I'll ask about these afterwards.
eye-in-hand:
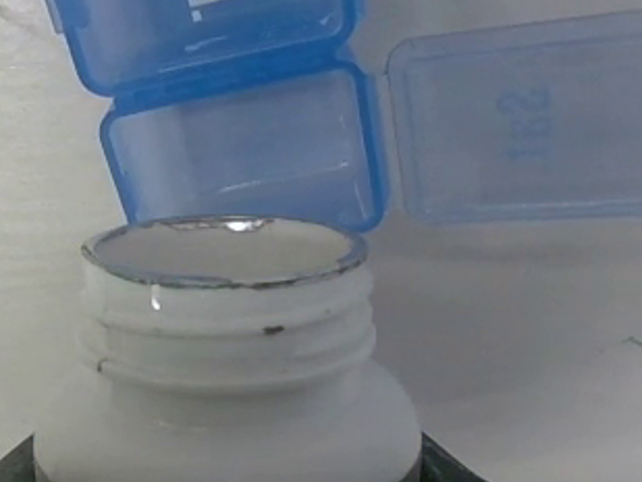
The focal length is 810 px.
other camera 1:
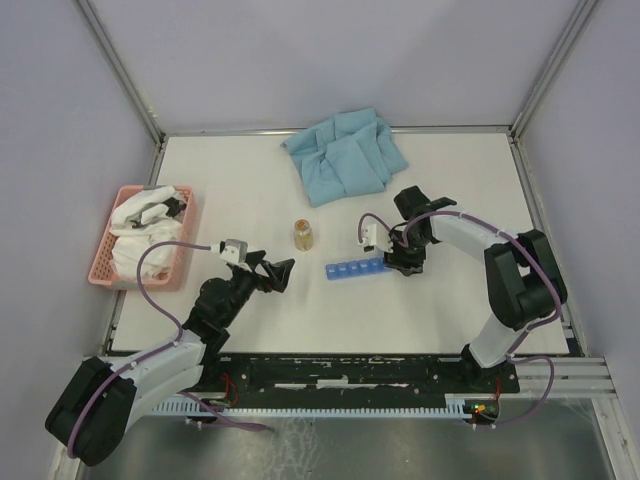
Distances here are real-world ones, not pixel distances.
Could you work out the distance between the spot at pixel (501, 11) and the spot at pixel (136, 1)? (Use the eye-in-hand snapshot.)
6.0 cm.
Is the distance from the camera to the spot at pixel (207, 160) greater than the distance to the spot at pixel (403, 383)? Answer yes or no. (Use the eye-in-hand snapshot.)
No.
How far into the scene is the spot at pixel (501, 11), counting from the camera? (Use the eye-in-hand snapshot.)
13.6 cm.
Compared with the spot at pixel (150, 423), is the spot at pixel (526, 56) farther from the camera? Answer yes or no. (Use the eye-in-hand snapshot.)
Yes.
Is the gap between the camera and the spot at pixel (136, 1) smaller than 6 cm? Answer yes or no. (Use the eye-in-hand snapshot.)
No.
